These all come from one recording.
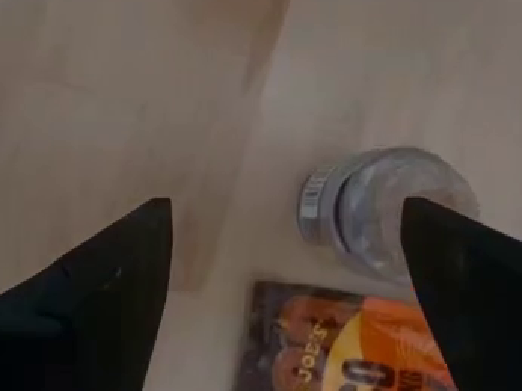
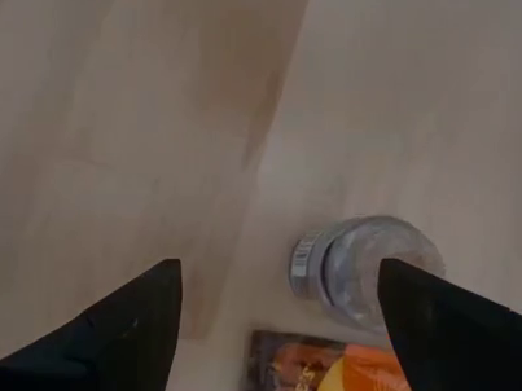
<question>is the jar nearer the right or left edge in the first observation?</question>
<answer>right</answer>
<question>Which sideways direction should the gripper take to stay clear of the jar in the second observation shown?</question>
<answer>left</answer>
